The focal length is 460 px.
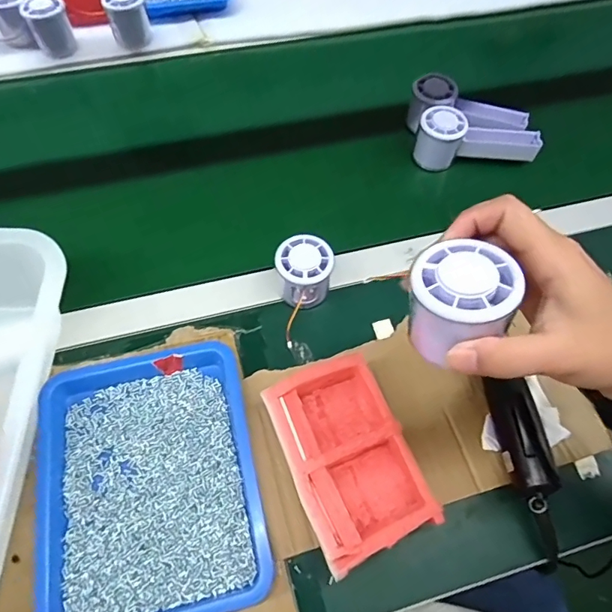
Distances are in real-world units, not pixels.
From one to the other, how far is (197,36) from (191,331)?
1.630 feet

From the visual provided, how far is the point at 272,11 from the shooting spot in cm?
89.1

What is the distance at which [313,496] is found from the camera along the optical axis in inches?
14.25

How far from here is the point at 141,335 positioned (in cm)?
48.1

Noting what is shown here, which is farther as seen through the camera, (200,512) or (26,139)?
(26,139)

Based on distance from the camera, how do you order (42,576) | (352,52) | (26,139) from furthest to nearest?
(352,52) > (26,139) > (42,576)

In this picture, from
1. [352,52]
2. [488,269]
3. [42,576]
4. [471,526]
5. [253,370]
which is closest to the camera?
[488,269]

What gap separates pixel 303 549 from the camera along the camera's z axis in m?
0.379

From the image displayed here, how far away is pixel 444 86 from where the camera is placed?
585 millimetres

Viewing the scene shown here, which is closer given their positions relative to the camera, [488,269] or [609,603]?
[488,269]

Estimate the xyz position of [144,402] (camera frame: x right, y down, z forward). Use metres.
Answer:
(-0.152, 0.091, 0.433)

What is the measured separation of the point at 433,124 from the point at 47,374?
507mm

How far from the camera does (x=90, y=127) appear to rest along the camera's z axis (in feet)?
2.971

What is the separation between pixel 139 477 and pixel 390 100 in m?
0.916

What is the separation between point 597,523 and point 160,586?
0.386 m

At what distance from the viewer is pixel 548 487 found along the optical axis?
37.6cm

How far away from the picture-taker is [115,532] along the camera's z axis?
0.378m

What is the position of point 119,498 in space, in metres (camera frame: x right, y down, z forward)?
(-0.158, 0.164, 0.392)

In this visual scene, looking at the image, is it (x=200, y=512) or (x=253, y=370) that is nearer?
(x=200, y=512)

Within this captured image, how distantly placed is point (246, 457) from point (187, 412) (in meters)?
0.075

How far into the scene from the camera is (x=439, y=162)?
23.13 inches

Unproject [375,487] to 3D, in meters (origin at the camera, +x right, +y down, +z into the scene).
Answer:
(0.059, 0.155, 0.393)

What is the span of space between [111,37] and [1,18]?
0.141 m
